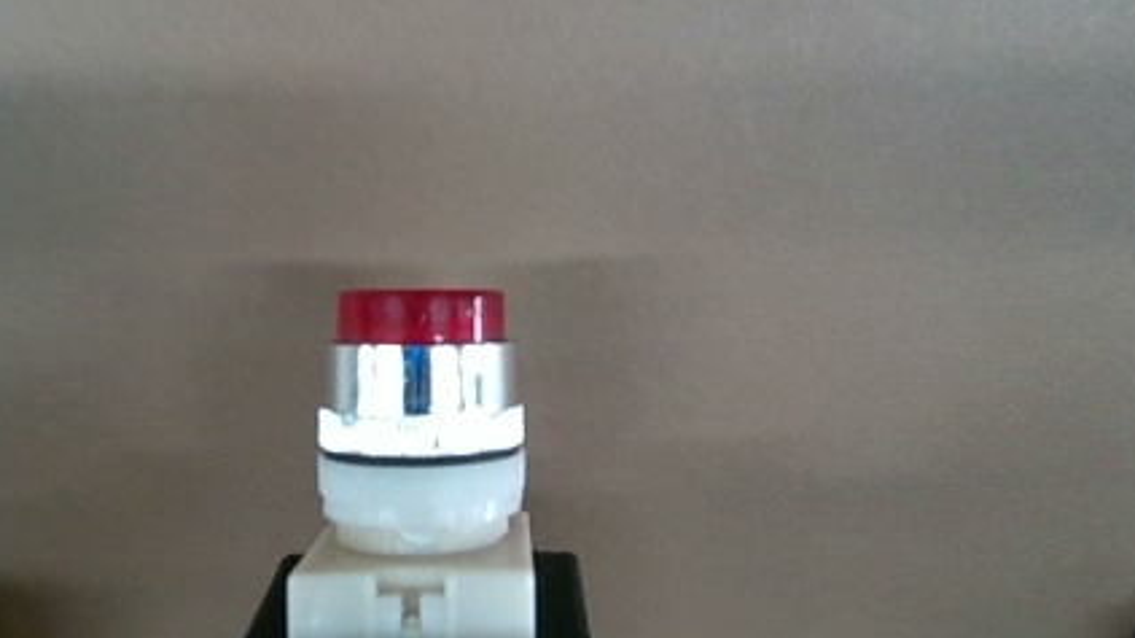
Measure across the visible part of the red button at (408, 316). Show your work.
Actual span ≈ 2.3 cm
Edges: (340, 316), (504, 316)
Span in pixels = 504 − 340 = 164 px
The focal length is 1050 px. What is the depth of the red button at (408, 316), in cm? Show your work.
Distance = focal length × actual span / span in pixels = 1050 × 2.3 / 164 = 14.7 cm
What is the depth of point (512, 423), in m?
0.139
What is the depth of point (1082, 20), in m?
0.176
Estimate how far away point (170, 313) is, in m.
0.179
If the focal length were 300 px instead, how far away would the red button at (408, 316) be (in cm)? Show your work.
Distance = focal length × actual span / span in pixels = 300 × 2.3 / 164 = 4.2 cm
